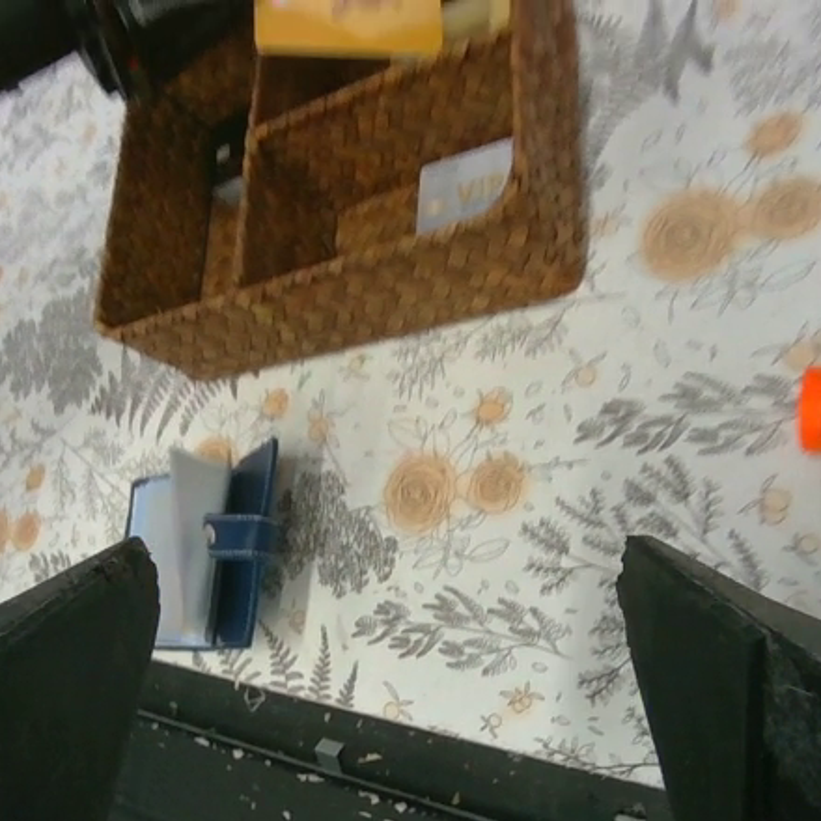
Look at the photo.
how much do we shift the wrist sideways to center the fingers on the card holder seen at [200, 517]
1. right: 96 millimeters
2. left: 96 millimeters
2
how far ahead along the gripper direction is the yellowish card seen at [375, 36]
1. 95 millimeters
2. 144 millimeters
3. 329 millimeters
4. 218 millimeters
3
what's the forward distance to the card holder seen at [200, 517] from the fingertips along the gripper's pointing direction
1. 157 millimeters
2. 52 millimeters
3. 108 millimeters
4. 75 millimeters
1
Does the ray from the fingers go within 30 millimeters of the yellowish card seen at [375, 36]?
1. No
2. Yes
1
